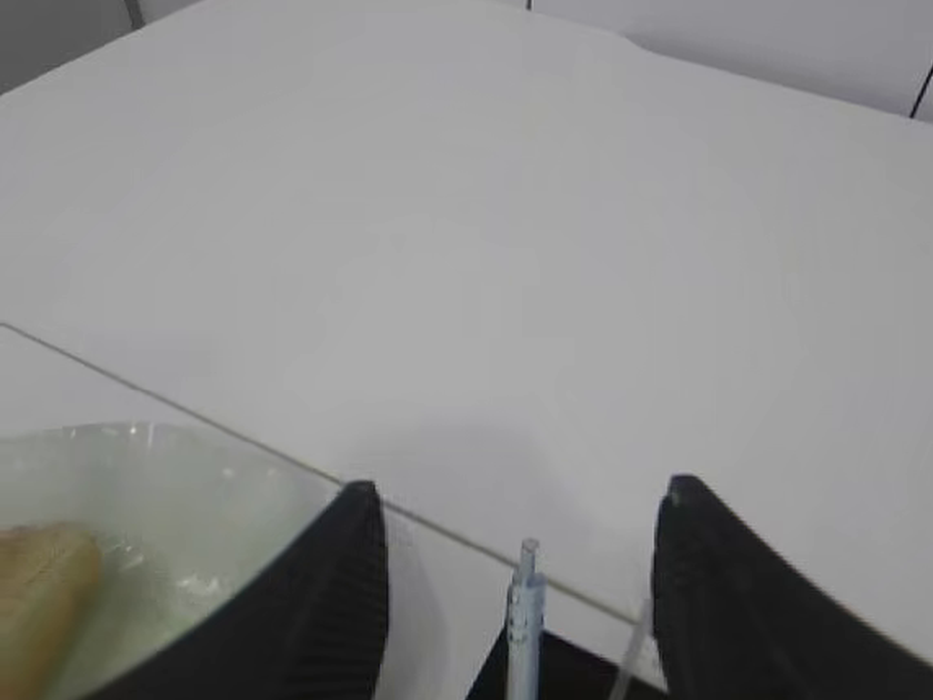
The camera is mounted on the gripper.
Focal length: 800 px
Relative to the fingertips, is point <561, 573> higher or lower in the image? lower
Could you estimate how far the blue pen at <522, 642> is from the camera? 245 millimeters
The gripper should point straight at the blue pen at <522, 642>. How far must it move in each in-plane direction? 3 millimeters right, 114 millimeters down
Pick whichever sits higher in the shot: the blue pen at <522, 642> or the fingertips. the fingertips
